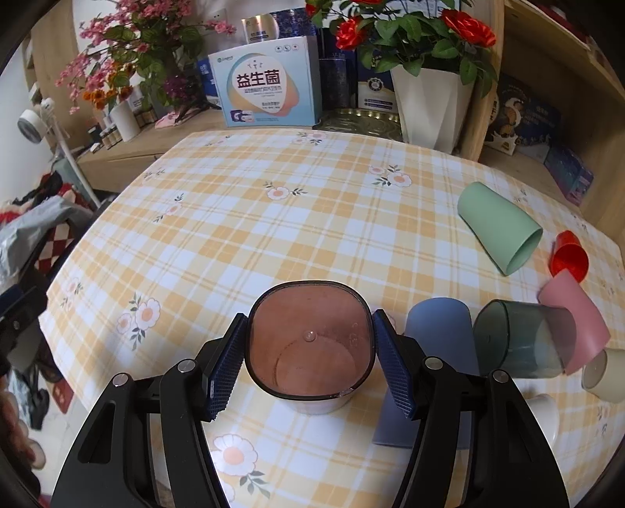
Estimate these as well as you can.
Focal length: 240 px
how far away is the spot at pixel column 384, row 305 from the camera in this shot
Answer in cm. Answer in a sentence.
The camera is 21.1 cm from the spot at pixel column 384, row 305.
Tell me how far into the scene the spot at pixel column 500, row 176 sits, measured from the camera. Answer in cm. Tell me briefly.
Close to 33.3 cm.
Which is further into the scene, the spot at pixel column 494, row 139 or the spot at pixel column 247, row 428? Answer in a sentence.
The spot at pixel column 494, row 139 is more distant.
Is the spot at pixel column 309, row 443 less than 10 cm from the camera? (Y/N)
N.
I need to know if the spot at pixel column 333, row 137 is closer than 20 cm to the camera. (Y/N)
N.
